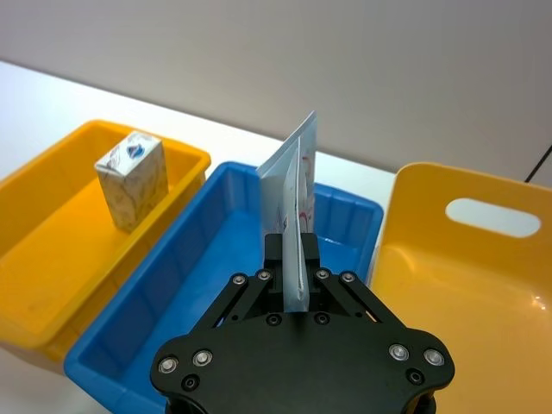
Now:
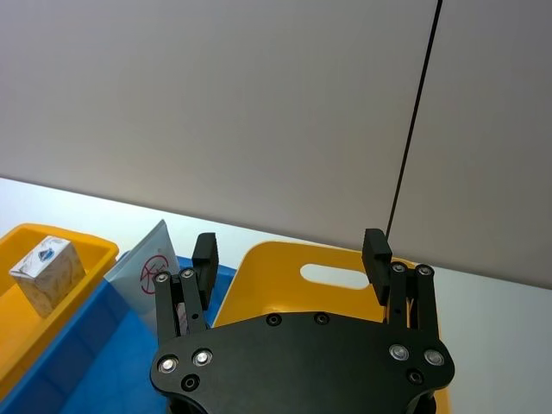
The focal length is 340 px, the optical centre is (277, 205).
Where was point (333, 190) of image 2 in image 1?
[478, 116]
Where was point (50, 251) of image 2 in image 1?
[140, 148]
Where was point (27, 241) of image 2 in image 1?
[98, 142]
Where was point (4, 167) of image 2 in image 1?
[63, 64]
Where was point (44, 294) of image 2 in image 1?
[130, 199]
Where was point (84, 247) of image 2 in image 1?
[170, 153]
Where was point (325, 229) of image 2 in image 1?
hidden
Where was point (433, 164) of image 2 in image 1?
out of view
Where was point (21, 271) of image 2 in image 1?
[108, 166]
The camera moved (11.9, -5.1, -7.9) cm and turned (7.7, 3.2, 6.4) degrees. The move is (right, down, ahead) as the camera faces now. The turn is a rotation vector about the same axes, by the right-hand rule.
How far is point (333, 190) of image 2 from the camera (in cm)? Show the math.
In image 1: (478, 116)
Lens distortion: small
With the camera's turn undone = (478, 116) rotated by (-7.7, -3.2, -6.4) degrees = (440, 146)
Shift in x = 440 - 333 = 107 px
Pixels from centre = 440 - 277 = 163 px
Depth = (focal length * move right - pixels from centre * move ahead) / shift = (340 * 11.9 - 163 * (-7.9)) / 107 = (4046 - (-1287.7)) / 107 = 5333.7 / 107 = 49.8 cm
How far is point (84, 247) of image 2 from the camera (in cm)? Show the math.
In image 1: (170, 153)
Lens distortion: small
With the camera's turn undone = (170, 153) rotated by (-7.7, -3.2, -6.4) degrees = (147, 212)
Shift in x = 147 - 84 = 63 px
Pixels from centre = 147 - 277 = -130 px
Depth = (focal length * move right - pixels from centre * move ahead) / shift = (340 * 11.9 - (-130) * (-7.9)) / 63 = (4046 - 1027) / 63 = 3019 / 63 = 47.9 cm
